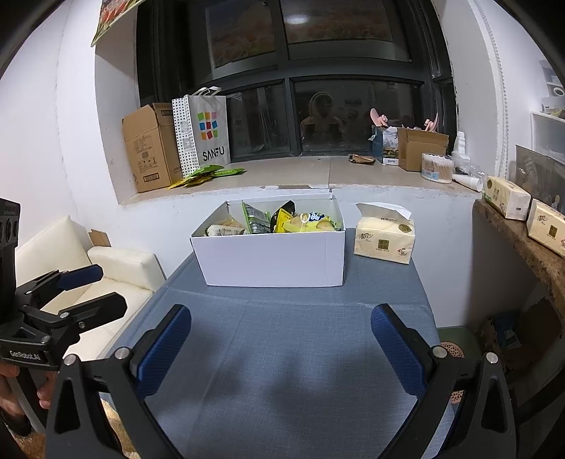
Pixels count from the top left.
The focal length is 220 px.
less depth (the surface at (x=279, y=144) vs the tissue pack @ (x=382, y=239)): the tissue pack @ (x=382, y=239)
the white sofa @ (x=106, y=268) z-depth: 95.2 cm
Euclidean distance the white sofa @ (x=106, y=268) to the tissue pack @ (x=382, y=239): 133.0 cm
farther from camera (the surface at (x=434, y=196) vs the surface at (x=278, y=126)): the surface at (x=278, y=126)
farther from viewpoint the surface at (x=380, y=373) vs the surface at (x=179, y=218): the surface at (x=179, y=218)
